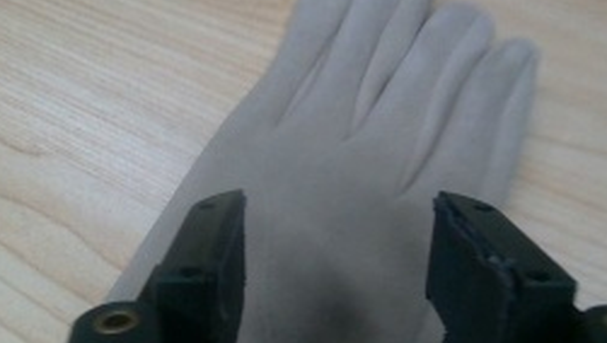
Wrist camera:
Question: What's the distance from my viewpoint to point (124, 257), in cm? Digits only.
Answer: 14.2

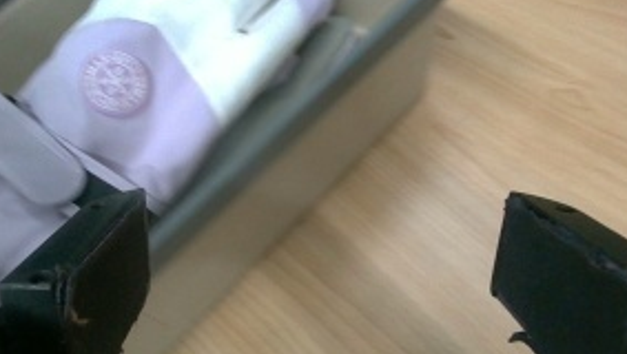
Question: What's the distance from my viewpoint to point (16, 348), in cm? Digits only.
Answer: 6.1

